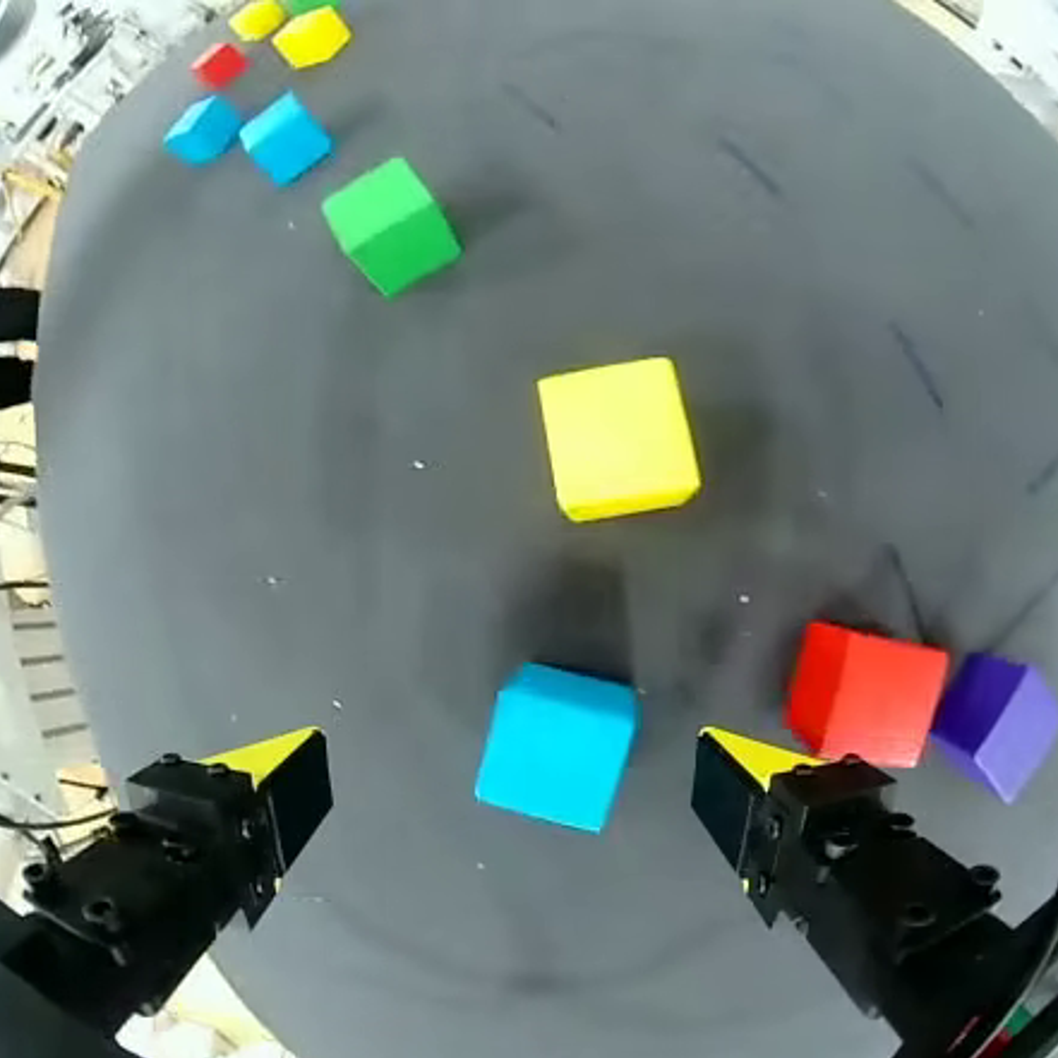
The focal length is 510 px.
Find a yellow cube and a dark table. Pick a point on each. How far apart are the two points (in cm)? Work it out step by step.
Yellow cube: pixel (620, 437), depth ≈ 10.4 cm
Dark table: pixel (514, 361), depth ≈ 14.0 cm
Offset in the image plane ≈ 4.0 cm
Depth offset = 14.0 - 10.4 = 3.6 cm
Distance = sqrt(offset in the image plane^2 + depth offset^2) = sqrt(4.0^2 + 3.6^2) = 5.4 cm
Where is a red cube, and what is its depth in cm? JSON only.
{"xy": [867, 694], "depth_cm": 9.2}
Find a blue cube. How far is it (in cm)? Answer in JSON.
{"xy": [557, 744], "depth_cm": 10.4}
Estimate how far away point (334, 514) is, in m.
0.149
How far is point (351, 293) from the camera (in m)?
0.152
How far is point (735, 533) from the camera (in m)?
0.128
